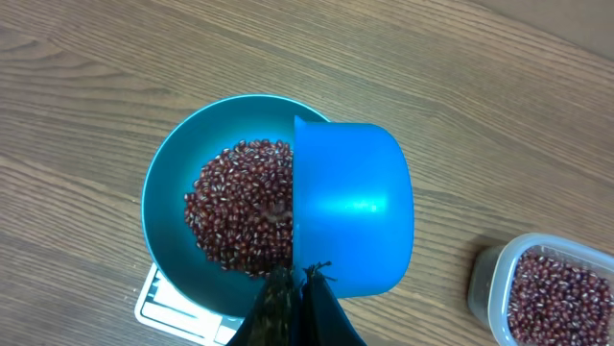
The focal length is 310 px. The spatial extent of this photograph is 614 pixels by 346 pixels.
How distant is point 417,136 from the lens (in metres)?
0.363

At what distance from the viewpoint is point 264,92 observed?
0.348 meters

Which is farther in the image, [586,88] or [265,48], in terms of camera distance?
[586,88]

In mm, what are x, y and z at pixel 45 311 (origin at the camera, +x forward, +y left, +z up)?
(291, 244, -132)

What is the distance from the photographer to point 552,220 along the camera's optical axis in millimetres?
369

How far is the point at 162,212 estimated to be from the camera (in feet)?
0.795

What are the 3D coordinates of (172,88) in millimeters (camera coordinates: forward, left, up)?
(336, 144, 90)

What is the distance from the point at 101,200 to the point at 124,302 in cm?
10.3

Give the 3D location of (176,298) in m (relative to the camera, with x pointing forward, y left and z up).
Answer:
(0.291, 0.121, -0.119)

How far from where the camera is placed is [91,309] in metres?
0.296

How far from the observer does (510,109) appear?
1.260 ft

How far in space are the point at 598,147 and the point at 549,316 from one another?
229 mm

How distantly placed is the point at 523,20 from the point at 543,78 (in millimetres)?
82

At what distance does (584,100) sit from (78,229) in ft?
2.009

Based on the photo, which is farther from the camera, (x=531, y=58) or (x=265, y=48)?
(x=531, y=58)

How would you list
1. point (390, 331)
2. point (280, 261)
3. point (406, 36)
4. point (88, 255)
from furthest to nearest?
point (406, 36)
point (390, 331)
point (88, 255)
point (280, 261)

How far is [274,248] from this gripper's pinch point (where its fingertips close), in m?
0.186

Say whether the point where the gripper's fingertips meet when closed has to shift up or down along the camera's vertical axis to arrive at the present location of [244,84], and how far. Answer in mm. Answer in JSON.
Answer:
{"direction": "up", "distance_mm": 132}

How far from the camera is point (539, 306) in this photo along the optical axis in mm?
319

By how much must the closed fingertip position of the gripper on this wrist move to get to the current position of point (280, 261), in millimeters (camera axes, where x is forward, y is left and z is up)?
(183, 21, -45)

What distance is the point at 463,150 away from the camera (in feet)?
1.207

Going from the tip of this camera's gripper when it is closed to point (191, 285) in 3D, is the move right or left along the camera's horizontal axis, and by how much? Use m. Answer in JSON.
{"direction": "left", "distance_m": 0.083}

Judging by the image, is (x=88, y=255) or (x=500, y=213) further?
(x=500, y=213)

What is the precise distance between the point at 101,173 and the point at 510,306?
0.442 metres

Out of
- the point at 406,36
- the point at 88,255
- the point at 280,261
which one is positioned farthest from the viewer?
the point at 406,36

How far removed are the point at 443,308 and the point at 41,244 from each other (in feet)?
1.364

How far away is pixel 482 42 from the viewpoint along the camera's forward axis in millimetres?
393
